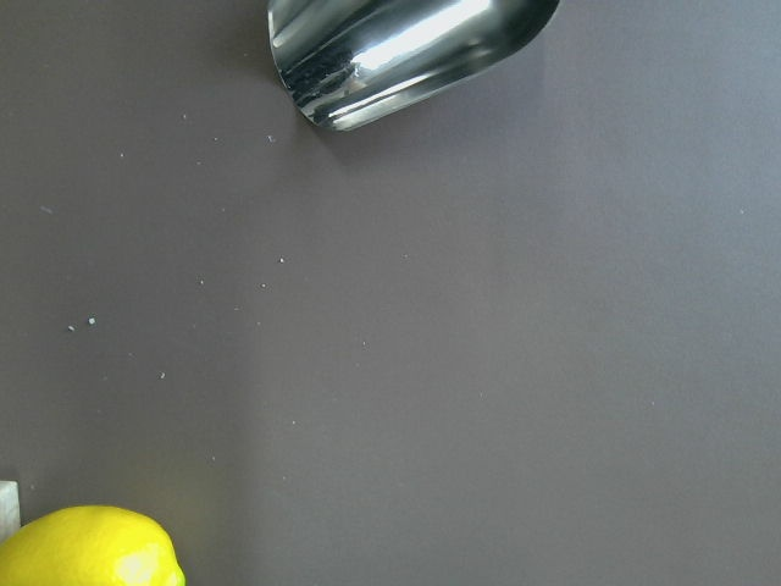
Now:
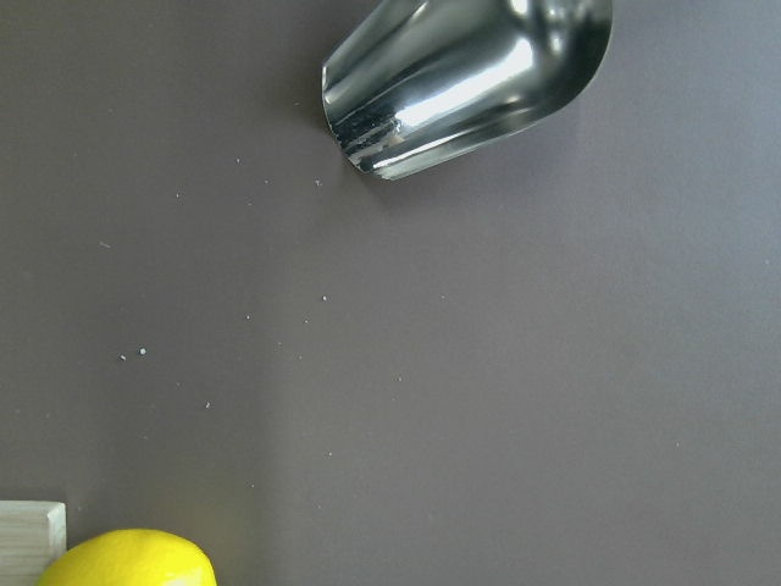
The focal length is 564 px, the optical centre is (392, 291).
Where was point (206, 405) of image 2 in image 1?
[161, 376]
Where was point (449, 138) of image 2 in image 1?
[410, 83]
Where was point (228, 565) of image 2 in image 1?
[192, 541]
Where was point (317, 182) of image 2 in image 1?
[270, 137]
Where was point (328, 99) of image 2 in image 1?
[277, 44]
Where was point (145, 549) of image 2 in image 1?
[97, 526]
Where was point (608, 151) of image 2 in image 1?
[575, 99]
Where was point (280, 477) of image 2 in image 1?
[242, 449]
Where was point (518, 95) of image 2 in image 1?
[479, 37]
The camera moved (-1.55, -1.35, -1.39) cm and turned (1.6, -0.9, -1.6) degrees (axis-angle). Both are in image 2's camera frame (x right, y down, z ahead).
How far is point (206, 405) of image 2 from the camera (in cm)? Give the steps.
Match in image 1: (161, 376)
Lens distortion: small
Without the rotation = (161, 376) rotated by (-1.6, 0.9, 1.6) degrees = (168, 385)
Disparity in x = 168 - 206 = -38 px
Pixels from centre = 168 - 392 = -224 px
Depth = (focal length * move right - pixels from centre * move ahead) / disparity = (564 * (-1.55) - (-224) * (-1.39)) / (-38) = (-874.2 - 311.36) / (-38) = -1185.56 / (-38) = 31.2 cm
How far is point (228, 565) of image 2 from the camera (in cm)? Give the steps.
Match in image 1: (192, 541)
Lens distortion: small
Without the rotation = (192, 541) rotated by (-1.6, 0.9, 1.6) degrees = (192, 553)
Disparity in x = 192 - 228 = -36 px
Pixels from centre = 192 - 392 = -200 px
Depth = (focal length * move right - pixels from centre * move ahead) / disparity = (564 * (-1.55) - (-200) * (-1.39)) / (-36) = (-874.2 - 278) / (-36) = -1152.2 / (-36) = 32.0 cm
